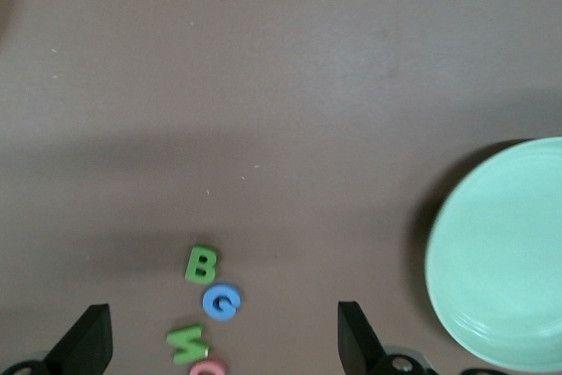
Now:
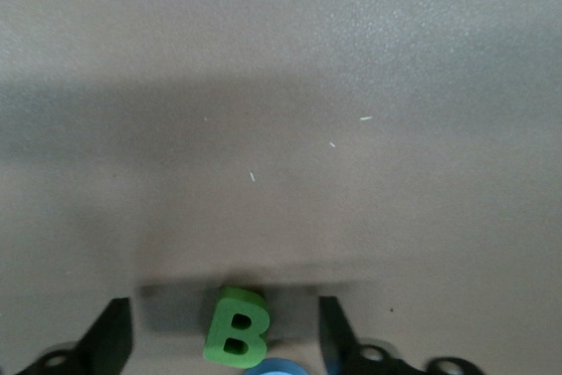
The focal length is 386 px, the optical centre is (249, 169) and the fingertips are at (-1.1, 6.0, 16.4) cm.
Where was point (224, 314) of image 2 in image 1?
[195, 255]
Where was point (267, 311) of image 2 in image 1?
[215, 254]
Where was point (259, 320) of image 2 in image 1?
[211, 259]
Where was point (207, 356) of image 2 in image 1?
[187, 278]
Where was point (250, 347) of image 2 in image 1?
[207, 272]
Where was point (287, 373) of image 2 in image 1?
[225, 286]
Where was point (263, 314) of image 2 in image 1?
[213, 255]
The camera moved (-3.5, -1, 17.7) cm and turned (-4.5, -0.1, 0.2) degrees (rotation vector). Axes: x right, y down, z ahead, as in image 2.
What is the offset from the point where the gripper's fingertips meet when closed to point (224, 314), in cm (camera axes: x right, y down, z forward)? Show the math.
In image 1: (195, 255)
Lens distortion: small
With the camera's turn undone = (195, 255) rotated by (4.5, 0.1, -0.2) degrees = (197, 224)
Disparity in y = 224 - 314 = -90 px
Pixels from centre = 224 - 169 = 55 px
Depth = (focal length · move down - pixels from centre · move ahead) / disparity = (386 · (-1) - 55 · 17.7) / (-90) = (-386 - 973.5) / (-90) = -1359.5 / (-90) = 15.1 cm
Right of the camera = (x - centre x) · depth / focal length = (224 - 249) · 15.1 / 386 = -1.0 cm
Down from the camera = (y - centre y) · depth / focal length = (314 - 169) · 15.1 / 386 = 5.7 cm
Offset = (right, down, depth) - fingertips = (-1.0, 5.7, 15.1) - (-1.1, 6.0, 16.4) = (0.1, -0.3, -1.3) cm
Would closing now pinch that exact spot? yes
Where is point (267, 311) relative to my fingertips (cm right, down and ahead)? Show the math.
In image 1: (215, 254)
Lens distortion: small
With the camera's turn undone = (215, 254) rotated by (4.5, 0.1, -0.2) degrees = (216, 223)
Disparity in y = 223 - 311 = -88 px
Pixels from centre = 223 - 169 = 54 px
Depth = (focal length · move down - pixels from centre · move ahead) / disparity = (386 · (-1) - 54 · 17.7) / (-88) = (-386 - 955.8) / (-88) = -1341.8 / (-88) = 15.2 cm
Right of the camera = (x - centre x) · depth / focal length = (267 - 249) · 15.2 / 386 = 0.7 cm
Down from the camera = (y - centre y) · depth / focal length = (311 - 169) · 15.2 / 386 = 5.6 cm
Offset = (right, down, depth) - fingertips = (0.7, 5.6, 15.2) - (-1.1, 6.0, 16.4) = (1.8, -0.4, -1.2) cm
Would closing now pinch that exact spot? yes
